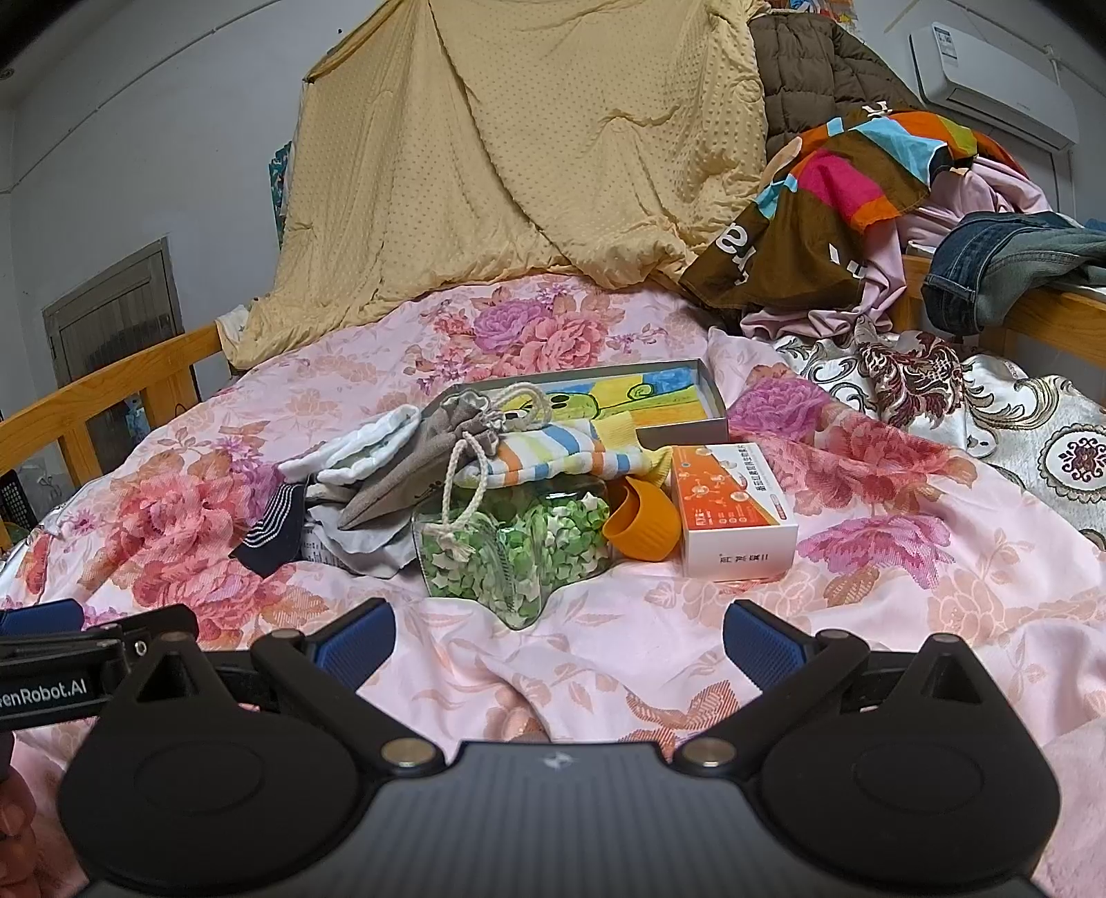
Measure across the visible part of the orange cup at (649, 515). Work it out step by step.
Real span ≈ 5.1 cm
Edge pixels: (631, 558), (661, 489)
Apparent span = √((661 - 631)² + (558 - 489)²) = 75 px
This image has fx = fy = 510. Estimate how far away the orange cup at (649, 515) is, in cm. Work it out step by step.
Distance from the camera = focal length × real span / apparent span = 510 × 5.1 / 75 = 34.7 cm
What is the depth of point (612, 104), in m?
0.952
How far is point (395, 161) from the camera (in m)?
0.944
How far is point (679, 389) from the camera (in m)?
0.640
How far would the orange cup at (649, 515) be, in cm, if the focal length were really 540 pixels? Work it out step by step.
Distance from the camera = focal length × real span / apparent span = 540 × 5.1 / 75 = 36.7 cm
